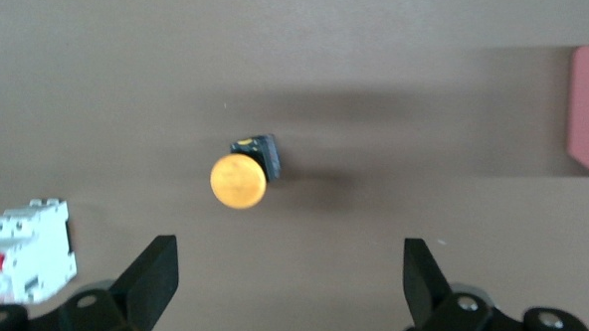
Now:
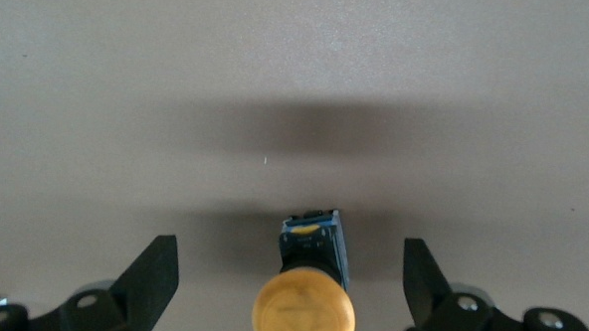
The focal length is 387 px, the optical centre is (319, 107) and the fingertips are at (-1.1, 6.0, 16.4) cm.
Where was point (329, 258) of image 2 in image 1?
[258, 156]
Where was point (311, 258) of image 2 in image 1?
[246, 154]
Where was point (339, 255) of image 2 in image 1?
[267, 157]
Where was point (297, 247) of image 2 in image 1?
[241, 152]
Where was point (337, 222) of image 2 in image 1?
[270, 140]
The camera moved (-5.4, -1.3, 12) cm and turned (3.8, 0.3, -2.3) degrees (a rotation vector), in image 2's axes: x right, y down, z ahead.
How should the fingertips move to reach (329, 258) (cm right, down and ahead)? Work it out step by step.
Match in image 1: (258, 156)
Lens distortion: small
With the camera's turn undone = (258, 156) rotated by (-3.8, -0.3, 2.3) degrees = (253, 180)
Shift in y = 180 - 258 = -78 px
Pixels from centre = 180 - 107 = 73 px
Depth = (focal length × move down - pixels from centre × move ahead) / shift = (387 × (-1.3) - 73 × 12) / (-78) = (-503.1 - 876) / (-78) = -1379.1 / (-78) = 17.7 cm
Right of the camera = (x - centre x) × depth / focal length = (329 - 319) × 17.7 / 387 = 0.5 cm
Down from the camera = (y - centre y) × depth / focal length = (258 - 107) × 17.7 / 387 = 6.9 cm
Offset = (right, down, depth) - fingertips = (0.5, 6.9, 17.7) - (-1.1, 6.0, 16.4) = (1.6, 0.9, 1.3) cm
Would closing now pinch that exact spot? maybe
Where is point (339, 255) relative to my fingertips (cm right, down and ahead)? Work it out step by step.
Match in image 1: (267, 157)
Lens distortion: small
With the camera's turn undone = (267, 157) rotated by (-3.8, -0.3, 2.3) degrees = (262, 181)
Shift in x = 262 - 339 = -77 px
Pixels from centre = 262 - 319 = -57 px
Depth = (focal length × move right - pixels from centre × move ahead) / shift = (387 × (-5.4) - (-57) × 12) / (-77) = (-2089.8 - (-684)) / (-77) = -1405.8 / (-77) = 18.3 cm
Right of the camera = (x - centre x) × depth / focal length = (339 - 319) × 18.3 / 387 = 0.9 cm
Down from the camera = (y - centre y) × depth / focal length = (255 - 107) × 18.3 / 387 = 7.0 cm
Offset = (right, down, depth) - fingertips = (0.9, 7.0, 18.3) - (-1.1, 6.0, 16.4) = (2.0, 1.0, 1.9) cm
Would closing now pinch that exact spot? no
